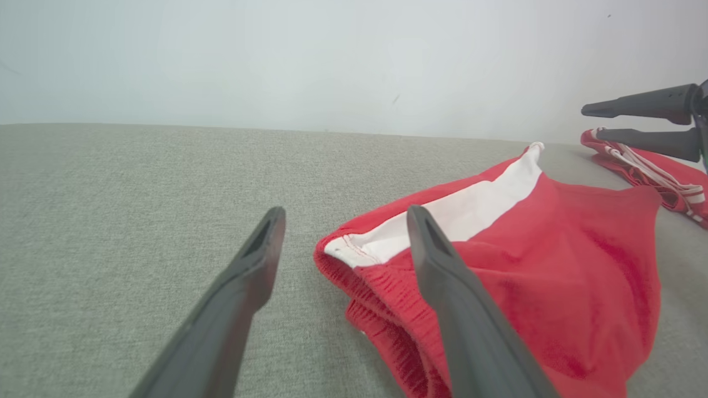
estimated depth of the spot at (114,332): 14.3 centimetres
Distance (the spot at (117,256), the spot at (546,76)): 74.8 centimetres
depth of the spot at (117,256): 17.6 centimetres
